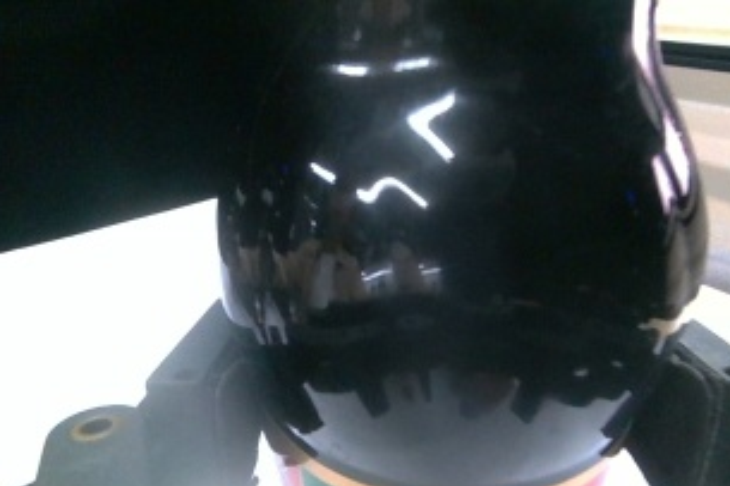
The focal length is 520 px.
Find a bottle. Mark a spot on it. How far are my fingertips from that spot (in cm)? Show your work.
Where the fingertips would meet: at (430, 317), depth ≈ 11.2 cm
Bottle: at (463, 221), depth ≈ 5.6 cm
Forward = object depth - fingertip depth = 5.6 - 11.2 = -5.6 cm
Right of the fingertips ≈ -0.1 cm
Down from the fingertips ≈ -1.4 cm
Total distance = sqrt(forward^2 + right^2 + down^2) = sqrt((-5.6)^2 + (-0.1)^2 + (-1.4)^2) = 5.8 cm
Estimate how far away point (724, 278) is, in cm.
126.7
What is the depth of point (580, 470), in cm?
7.4
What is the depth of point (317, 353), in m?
0.066
